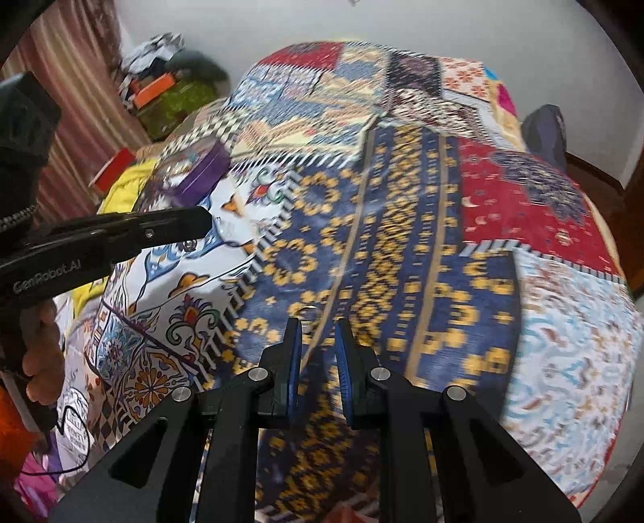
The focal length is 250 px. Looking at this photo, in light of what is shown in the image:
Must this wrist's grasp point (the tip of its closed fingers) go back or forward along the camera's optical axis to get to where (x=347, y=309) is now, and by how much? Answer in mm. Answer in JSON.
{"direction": "forward", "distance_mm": 27}

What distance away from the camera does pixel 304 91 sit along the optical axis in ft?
1.669

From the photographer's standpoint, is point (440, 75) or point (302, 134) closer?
point (302, 134)

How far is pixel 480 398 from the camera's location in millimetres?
77

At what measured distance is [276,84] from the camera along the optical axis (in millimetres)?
522

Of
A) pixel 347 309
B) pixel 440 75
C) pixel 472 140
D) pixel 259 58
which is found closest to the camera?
pixel 347 309

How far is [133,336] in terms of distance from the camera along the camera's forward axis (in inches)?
6.58

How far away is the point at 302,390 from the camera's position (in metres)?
0.123

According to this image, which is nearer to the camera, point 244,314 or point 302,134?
point 244,314

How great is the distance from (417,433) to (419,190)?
18.9 cm

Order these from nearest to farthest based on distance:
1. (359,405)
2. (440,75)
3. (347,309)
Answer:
1. (359,405)
2. (347,309)
3. (440,75)

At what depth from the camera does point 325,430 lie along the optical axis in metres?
0.106

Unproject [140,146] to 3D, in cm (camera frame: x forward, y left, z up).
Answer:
(136.8, 130.3, 89.8)

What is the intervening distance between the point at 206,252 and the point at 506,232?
0.785 ft

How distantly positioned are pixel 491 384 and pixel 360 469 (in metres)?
0.073

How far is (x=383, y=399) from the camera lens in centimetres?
6.9

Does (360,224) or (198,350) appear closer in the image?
(198,350)

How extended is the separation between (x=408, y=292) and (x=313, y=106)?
0.904ft

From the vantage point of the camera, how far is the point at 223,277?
7.56 inches

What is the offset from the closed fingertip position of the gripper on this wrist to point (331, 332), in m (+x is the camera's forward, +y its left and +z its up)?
(0.024, -0.010, -0.005)

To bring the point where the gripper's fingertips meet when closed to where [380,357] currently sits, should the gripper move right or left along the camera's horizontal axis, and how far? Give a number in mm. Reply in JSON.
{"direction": "right", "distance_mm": 32}

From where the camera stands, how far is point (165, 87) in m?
1.024

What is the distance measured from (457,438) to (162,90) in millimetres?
1790

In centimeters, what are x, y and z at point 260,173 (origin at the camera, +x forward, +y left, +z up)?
(24.1, 5.5, 9.6)

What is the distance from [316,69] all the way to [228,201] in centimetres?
55.1

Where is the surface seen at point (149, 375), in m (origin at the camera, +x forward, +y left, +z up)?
(0.146, 0.126, -0.083)

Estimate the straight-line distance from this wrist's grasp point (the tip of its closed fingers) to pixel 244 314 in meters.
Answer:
0.066
